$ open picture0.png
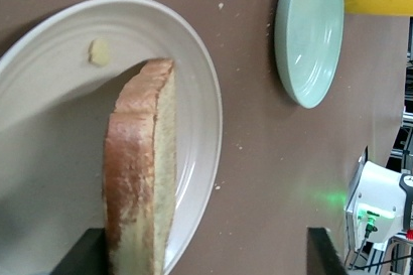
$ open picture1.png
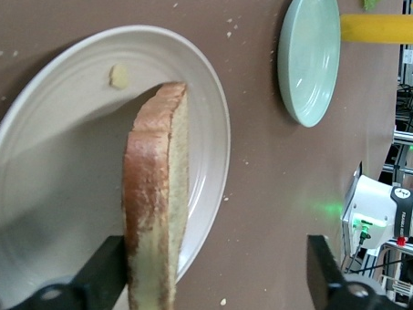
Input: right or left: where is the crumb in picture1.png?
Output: Left
